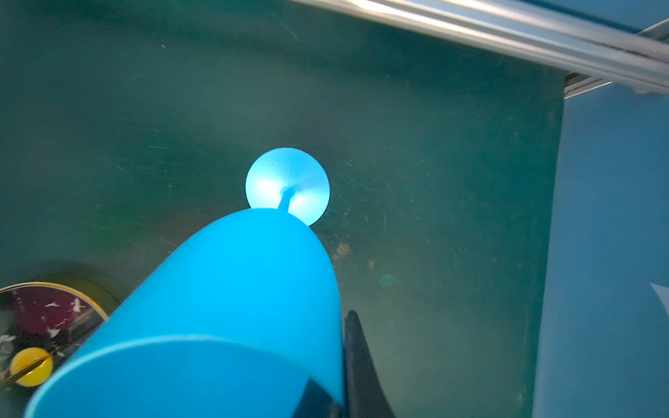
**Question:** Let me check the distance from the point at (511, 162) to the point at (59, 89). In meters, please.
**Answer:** 0.542 m

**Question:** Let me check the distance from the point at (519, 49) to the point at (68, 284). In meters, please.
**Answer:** 0.533 m

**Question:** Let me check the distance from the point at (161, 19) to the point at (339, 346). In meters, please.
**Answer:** 0.350 m

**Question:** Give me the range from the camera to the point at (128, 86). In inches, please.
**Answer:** 10.1 in or so.

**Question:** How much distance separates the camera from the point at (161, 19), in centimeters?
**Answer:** About 26.0 cm from the camera.

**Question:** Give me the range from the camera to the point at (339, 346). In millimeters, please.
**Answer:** Maybe 69 mm.

